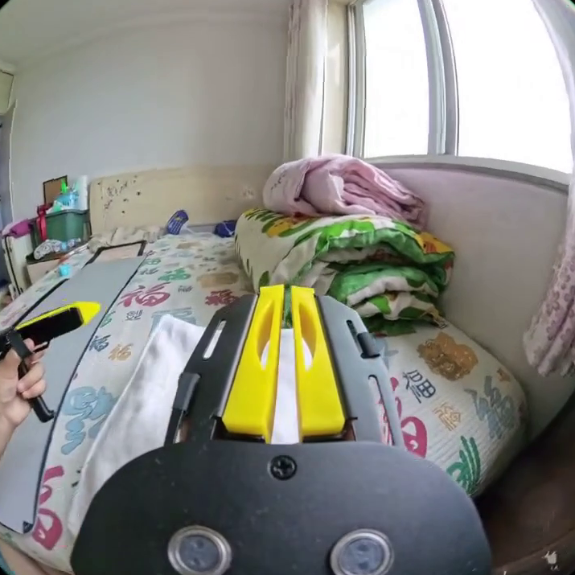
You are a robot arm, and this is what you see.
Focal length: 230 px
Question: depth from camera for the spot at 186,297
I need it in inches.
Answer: The depth is 37.3 inches.

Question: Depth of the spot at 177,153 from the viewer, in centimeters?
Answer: 218.2 centimeters or so.

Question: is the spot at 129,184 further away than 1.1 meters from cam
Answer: yes

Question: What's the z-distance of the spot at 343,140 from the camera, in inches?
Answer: About 74.4 inches.

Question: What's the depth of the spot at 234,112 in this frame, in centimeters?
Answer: 219.3 centimeters.

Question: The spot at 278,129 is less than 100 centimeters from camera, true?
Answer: no

